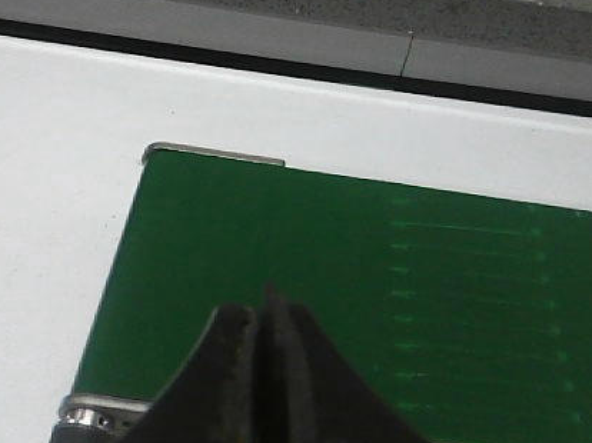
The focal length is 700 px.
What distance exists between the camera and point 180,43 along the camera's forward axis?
1.812 ft

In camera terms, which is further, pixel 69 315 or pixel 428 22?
pixel 428 22

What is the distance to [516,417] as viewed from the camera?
0.316 m

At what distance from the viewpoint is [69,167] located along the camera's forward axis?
465mm

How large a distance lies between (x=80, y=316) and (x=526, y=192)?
31.6 cm

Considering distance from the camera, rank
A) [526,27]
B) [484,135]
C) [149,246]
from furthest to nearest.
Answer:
[484,135]
[526,27]
[149,246]

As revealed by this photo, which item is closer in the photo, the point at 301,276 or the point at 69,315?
the point at 301,276

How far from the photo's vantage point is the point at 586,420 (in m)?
0.319

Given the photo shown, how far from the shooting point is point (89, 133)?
19.22 inches

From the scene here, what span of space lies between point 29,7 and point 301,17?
0.702 feet

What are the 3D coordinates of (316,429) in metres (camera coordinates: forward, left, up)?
(0.080, -0.002, -0.023)

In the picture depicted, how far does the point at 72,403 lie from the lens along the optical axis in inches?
11.50

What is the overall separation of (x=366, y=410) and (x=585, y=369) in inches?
11.17

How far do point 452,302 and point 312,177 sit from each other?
0.333 feet

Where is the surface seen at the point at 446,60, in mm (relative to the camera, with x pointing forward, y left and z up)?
(543, -116, 124)

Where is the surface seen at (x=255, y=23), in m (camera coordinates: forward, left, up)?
(0.528, 0.031, 0.151)

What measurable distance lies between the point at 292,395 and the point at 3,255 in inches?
14.41

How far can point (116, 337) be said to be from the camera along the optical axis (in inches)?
12.39

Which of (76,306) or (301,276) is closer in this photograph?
(301,276)

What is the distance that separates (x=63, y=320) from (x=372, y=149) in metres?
0.250

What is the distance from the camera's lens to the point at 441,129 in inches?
21.30

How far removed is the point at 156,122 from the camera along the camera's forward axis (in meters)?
0.505

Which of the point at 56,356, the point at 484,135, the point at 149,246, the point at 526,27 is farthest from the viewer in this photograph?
the point at 484,135
